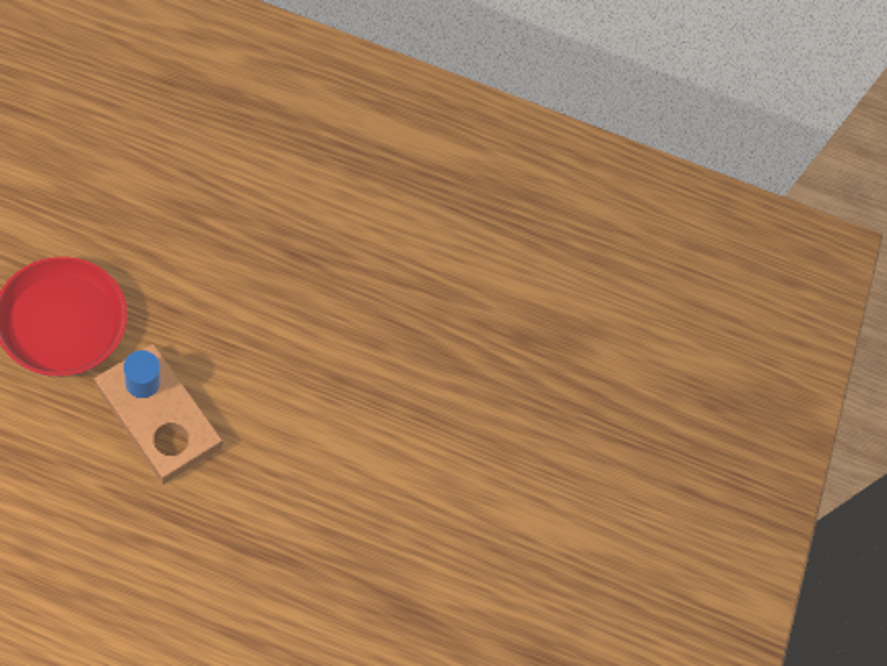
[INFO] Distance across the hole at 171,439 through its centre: 0.7 inches
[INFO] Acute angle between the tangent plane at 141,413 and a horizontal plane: 0 degrees
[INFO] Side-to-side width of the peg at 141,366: 0.7 inches
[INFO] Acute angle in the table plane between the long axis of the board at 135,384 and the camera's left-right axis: 52 degrees
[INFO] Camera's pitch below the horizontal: 63 degrees
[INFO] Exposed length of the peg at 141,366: 0.8 inches
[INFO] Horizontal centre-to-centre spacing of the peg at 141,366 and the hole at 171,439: 1.4 inches
